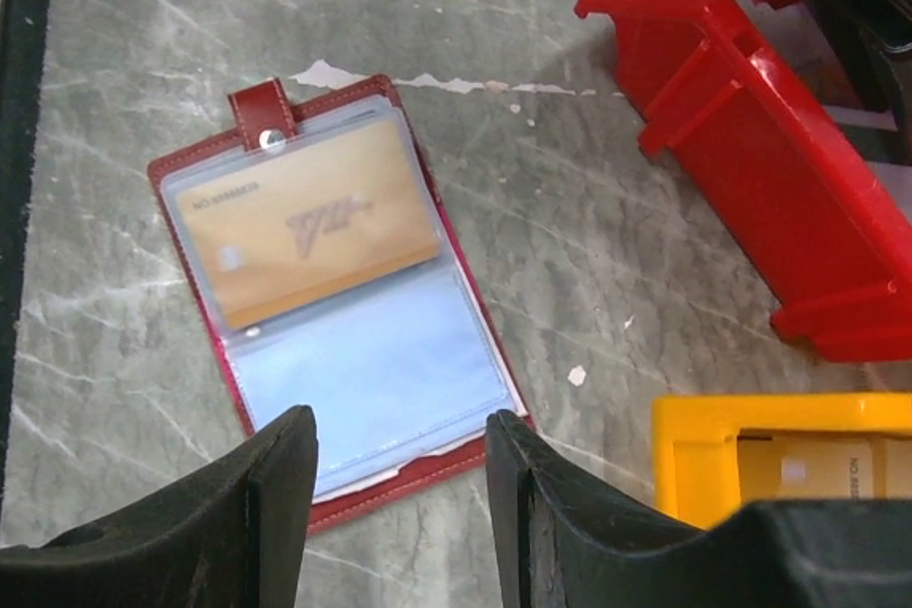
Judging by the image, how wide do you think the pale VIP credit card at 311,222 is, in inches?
2.1 in

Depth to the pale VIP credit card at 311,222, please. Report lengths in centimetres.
23.4 cm

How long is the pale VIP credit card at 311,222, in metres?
0.089 m

